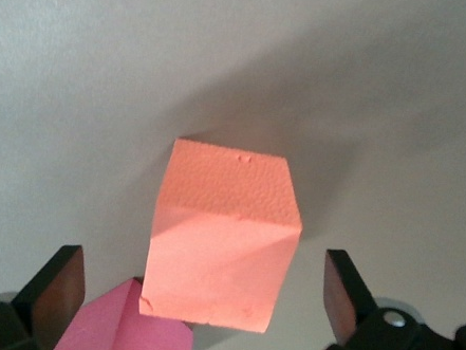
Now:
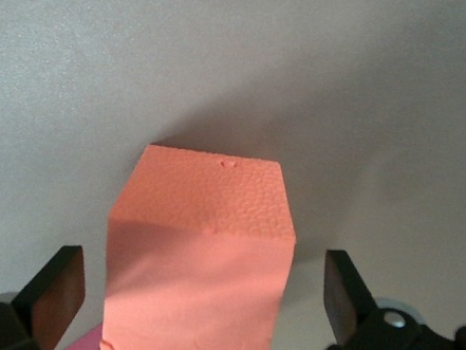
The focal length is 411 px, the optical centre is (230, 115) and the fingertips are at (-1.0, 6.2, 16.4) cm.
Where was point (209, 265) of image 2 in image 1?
[232, 243]
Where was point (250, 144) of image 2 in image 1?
[262, 139]
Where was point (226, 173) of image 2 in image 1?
[244, 168]
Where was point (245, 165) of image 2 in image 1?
[258, 160]
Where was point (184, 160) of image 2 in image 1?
[208, 154]
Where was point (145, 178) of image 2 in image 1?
[179, 170]
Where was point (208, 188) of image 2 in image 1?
[231, 181]
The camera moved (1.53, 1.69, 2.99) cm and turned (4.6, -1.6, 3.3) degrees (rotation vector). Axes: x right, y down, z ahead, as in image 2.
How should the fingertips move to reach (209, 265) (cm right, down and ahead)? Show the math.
Match in image 1: (232, 243)
Lens distortion: small
Corrected for the turn = (232, 243) rotated by (-4.6, 1.6, -3.3) degrees = (252, 280)
Disparity in x = 252 - 209 = 43 px
Pixels from centre = 252 - 230 = 22 px
Depth = (focal length · move right - pixels from centre · move ahead) / disparity = (411 · 1.53 - 22 · 2.99) / 43 = (628.83 - 65.78) / 43 = 563.05 / 43 = 13.1 cm
Right of the camera = (x - centre x) · depth / focal length = (209 - 230) · 13.1 / 411 = -0.7 cm
Down from the camera = (y - centre y) · depth / focal length = (265 - 115) · 13.1 / 411 = 4.8 cm
From the fingertips = (right, down, depth) - fingertips = (-0.7, 4.8, 13.1) - (-1.0, 6.2, 16.4) = (0.3, -1.4, -3.3) cm
Would closing now pinch that exact spot? maybe
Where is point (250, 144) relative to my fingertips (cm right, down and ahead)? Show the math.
Match in image 1: (262, 139)
Lens distortion: small
Corrected for the turn = (262, 139) rotated by (-4.6, 1.6, -3.3) degrees = (276, 170)
Disparity in x = 276 - 250 = 26 px
Pixels from centre = 276 - 230 = 46 px
Depth = (focal length · move right - pixels from centre · move ahead) / disparity = (411 · 1.53 - 46 · 2.99) / 26 = (628.83 - 137.54) / 26 = 491.29 / 26 = 18.9 cm
Right of the camera = (x - centre x) · depth / focal length = (250 - 230) · 18.9 / 411 = 0.9 cm
Down from the camera = (y - centre y) · depth / focal length = (144 - 115) · 18.9 / 411 = 1.3 cm
From the fingertips = (right, down, depth) - fingertips = (0.9, 1.3, 18.9) - (-1.0, 6.2, 16.4) = (1.9, -4.9, 2.5) cm
Would closing now pinch that exact spot? no
